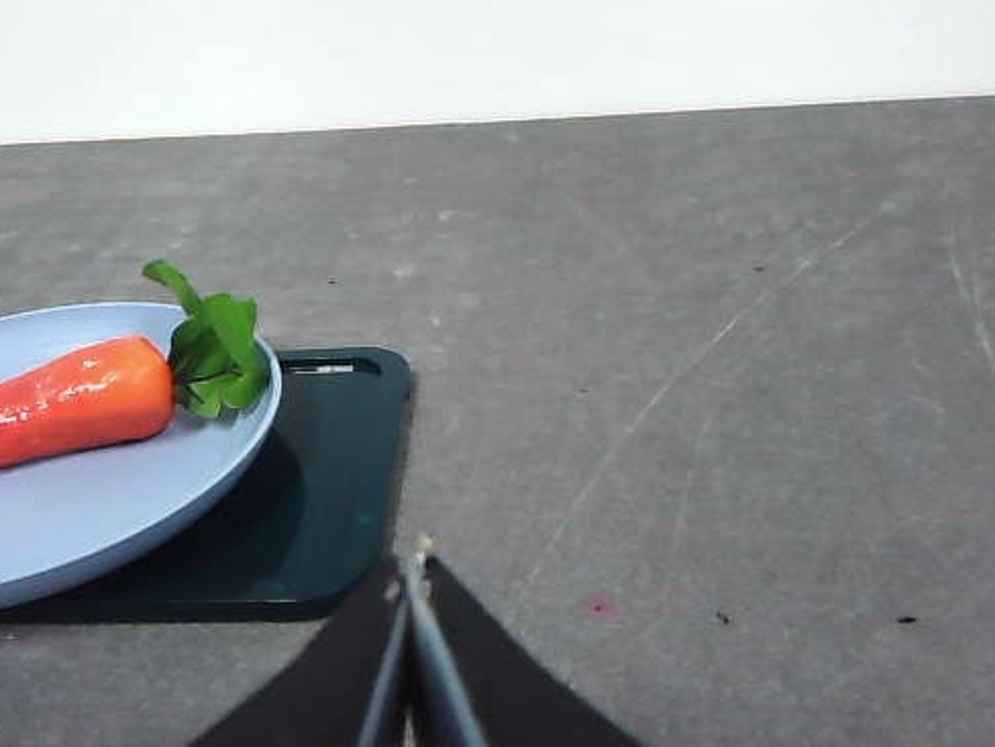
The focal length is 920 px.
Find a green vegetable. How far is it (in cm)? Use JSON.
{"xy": [215, 362], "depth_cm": 36.7}
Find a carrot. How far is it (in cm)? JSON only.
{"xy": [111, 392], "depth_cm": 34.8}
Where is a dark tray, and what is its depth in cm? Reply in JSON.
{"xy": [292, 537], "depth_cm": 32.2}
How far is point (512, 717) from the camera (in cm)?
8.5
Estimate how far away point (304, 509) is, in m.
0.336
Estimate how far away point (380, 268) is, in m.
0.519
